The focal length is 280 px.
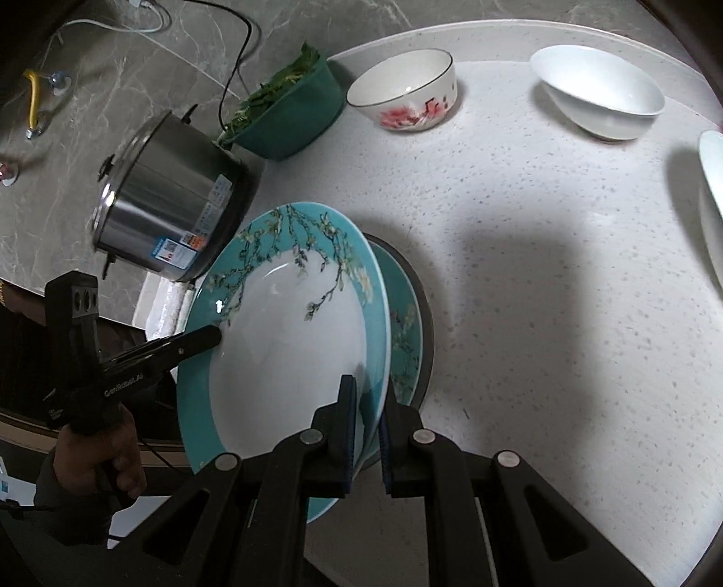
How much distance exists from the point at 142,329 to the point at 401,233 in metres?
0.67

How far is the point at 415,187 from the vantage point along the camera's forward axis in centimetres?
22.1

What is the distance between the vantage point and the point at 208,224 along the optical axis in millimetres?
368

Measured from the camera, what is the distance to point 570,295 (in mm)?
136

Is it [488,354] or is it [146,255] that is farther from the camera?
[146,255]

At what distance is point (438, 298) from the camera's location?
18.7 cm

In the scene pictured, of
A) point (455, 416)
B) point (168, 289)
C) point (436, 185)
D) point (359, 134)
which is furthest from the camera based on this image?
point (168, 289)

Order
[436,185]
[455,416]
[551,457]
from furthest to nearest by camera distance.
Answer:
[436,185] → [455,416] → [551,457]

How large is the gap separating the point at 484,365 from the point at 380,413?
0.313 ft

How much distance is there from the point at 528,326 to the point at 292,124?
365mm

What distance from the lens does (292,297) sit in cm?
19.3

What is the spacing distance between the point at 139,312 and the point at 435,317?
684mm

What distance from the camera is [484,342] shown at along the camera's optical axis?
16.3 cm

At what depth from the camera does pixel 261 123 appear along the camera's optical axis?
0.29 meters

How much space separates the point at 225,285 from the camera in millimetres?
229

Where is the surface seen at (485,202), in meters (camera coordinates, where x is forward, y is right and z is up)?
(0.181, 0.091, 0.083)

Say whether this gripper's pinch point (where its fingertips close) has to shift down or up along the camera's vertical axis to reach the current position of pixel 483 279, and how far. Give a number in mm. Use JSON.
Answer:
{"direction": "up", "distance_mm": 59}

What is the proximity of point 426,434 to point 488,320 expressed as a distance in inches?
4.42

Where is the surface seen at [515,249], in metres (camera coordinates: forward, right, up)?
(0.162, 0.101, 0.043)

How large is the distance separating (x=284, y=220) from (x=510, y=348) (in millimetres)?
174

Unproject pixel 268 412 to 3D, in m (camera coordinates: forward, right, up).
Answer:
(0.174, -0.064, -0.067)

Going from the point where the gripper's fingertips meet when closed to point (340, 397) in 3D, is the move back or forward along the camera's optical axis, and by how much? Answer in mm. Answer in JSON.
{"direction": "back", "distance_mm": 28}

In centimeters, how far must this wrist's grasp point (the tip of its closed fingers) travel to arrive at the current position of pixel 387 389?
3.1

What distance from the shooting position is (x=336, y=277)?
173 millimetres

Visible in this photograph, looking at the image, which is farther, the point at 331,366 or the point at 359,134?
the point at 359,134

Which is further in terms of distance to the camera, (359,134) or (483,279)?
(359,134)

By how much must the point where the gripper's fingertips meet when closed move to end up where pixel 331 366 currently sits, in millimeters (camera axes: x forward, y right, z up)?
(26, -18, 7)
